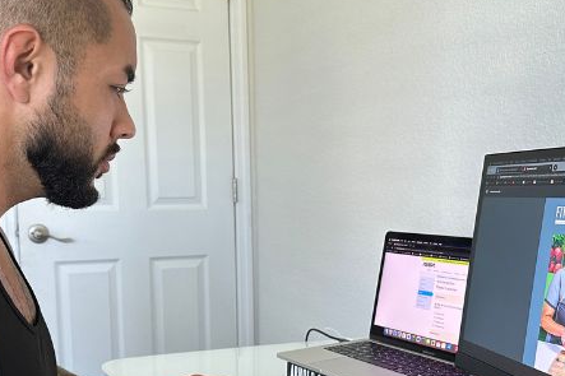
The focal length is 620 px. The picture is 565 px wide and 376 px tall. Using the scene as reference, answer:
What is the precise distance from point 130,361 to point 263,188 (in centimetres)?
112

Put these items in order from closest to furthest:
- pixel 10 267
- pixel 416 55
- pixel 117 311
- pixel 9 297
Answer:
pixel 9 297, pixel 10 267, pixel 416 55, pixel 117 311

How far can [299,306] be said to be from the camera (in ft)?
6.66

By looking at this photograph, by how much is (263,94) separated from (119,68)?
142 cm

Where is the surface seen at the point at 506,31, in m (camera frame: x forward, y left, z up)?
(1.12, -0.41, 0.28)

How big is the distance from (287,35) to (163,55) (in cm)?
54

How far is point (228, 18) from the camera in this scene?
97.0 inches

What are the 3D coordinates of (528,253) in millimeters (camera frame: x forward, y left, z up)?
(750, -305, -81)

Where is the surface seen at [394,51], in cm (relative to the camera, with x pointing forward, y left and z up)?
(146, -26, 32)

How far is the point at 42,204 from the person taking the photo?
7.38ft

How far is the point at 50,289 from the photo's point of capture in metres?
2.27

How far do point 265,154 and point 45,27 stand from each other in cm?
151

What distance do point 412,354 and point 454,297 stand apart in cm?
13

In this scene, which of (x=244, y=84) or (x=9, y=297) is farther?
(x=244, y=84)

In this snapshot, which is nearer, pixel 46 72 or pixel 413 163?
pixel 46 72

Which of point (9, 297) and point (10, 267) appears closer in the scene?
point (9, 297)

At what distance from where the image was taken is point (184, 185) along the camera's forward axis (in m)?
2.43

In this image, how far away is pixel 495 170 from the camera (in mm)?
835

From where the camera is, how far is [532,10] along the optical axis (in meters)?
1.06

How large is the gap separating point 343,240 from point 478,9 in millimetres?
735

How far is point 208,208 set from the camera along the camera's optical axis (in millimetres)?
2462

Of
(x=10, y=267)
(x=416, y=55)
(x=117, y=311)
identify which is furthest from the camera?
(x=117, y=311)

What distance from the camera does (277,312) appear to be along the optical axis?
2.25 metres
